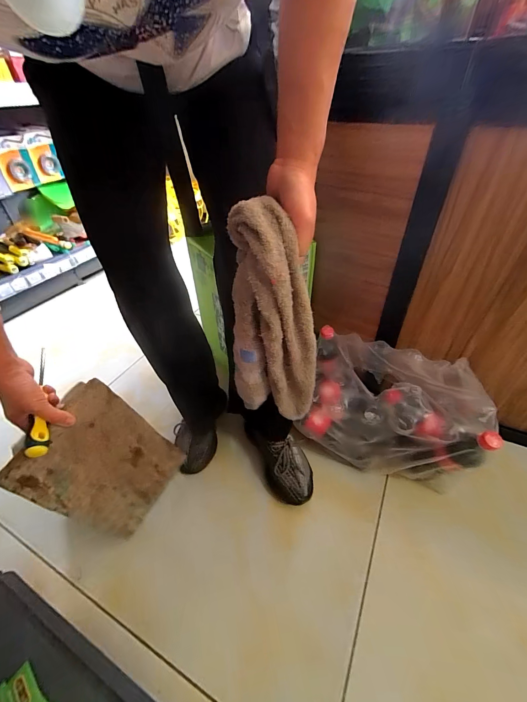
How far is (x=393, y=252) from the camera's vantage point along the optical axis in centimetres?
57.3

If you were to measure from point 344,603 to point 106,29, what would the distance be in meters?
0.741

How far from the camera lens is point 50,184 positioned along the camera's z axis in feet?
4.805

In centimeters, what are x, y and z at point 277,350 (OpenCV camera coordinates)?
(1.9, -0.1, 38.7)

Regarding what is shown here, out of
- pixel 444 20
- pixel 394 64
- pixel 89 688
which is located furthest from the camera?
pixel 394 64

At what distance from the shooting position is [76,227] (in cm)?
139.2

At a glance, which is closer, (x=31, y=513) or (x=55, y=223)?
(x=31, y=513)

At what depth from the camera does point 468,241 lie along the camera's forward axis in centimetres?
54.1

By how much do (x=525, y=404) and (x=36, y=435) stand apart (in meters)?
0.957

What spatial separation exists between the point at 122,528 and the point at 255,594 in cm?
28.2

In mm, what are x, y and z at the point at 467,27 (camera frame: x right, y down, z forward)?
(267, -423, 391)

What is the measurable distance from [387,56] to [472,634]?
917mm

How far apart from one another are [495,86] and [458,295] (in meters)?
0.325

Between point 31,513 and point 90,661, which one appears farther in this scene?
point 31,513

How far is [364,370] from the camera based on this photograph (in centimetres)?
61.6

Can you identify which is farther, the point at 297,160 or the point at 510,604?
the point at 510,604

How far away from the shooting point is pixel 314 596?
0.510 m

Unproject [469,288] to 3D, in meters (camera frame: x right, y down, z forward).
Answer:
(0.403, -0.123, 0.586)

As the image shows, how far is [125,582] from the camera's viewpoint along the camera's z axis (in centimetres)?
58.8

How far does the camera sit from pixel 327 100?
0.300 meters

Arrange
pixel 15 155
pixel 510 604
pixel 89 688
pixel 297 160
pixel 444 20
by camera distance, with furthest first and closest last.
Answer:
pixel 15 155 → pixel 510 604 → pixel 444 20 → pixel 89 688 → pixel 297 160

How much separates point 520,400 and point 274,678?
731 mm

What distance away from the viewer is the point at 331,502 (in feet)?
2.018
